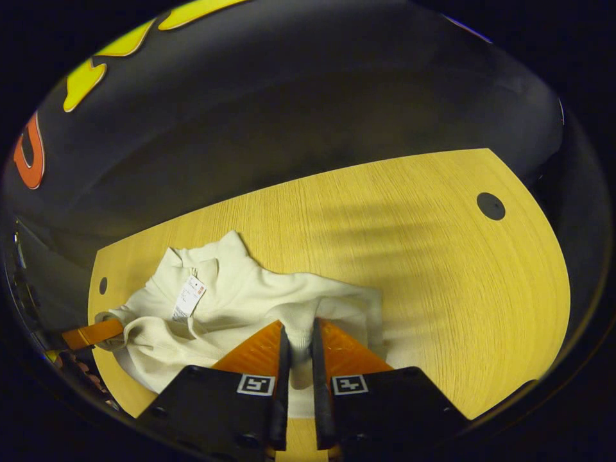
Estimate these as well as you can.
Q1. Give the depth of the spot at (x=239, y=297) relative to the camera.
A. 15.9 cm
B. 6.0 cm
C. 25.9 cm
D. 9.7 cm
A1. C. 25.9 cm

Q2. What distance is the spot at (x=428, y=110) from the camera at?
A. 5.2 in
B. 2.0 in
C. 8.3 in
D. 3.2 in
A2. C. 8.3 in

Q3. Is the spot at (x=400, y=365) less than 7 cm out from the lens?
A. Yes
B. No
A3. B. No

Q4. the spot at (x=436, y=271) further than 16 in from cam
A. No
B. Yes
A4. A. No

